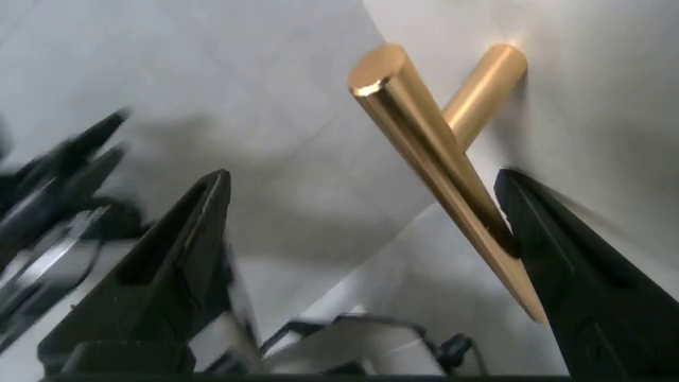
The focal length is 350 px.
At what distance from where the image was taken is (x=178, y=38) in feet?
1.514

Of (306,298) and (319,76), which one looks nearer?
(319,76)

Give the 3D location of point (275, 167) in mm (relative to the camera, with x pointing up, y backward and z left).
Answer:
(44, -658, 116)

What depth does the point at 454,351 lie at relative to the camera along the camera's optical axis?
671 millimetres

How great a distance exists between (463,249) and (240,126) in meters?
0.556

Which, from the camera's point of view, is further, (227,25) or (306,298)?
(306,298)

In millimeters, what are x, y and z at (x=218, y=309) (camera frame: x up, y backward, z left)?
(-186, -544, 186)

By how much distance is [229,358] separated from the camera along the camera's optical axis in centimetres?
49.0

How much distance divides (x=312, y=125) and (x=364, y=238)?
1.192 feet

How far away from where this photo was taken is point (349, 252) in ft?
2.940

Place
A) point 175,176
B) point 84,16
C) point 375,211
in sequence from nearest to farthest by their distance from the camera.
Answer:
point 84,16, point 175,176, point 375,211

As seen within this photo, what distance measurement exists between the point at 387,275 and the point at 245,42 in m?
0.632

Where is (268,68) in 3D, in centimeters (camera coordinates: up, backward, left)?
(18.3, -52.1, 10.2)

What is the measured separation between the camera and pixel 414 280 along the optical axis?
0.836 meters

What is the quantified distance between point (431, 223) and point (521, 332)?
0.315 metres

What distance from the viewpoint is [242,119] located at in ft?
1.860

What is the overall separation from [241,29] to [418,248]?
633mm

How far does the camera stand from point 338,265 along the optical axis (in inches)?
36.25

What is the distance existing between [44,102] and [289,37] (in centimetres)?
35.8

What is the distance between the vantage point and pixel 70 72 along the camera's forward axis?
46.4 cm

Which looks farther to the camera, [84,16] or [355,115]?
[355,115]

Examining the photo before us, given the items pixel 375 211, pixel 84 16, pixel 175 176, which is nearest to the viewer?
pixel 84 16

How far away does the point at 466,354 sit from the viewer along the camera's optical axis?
677mm
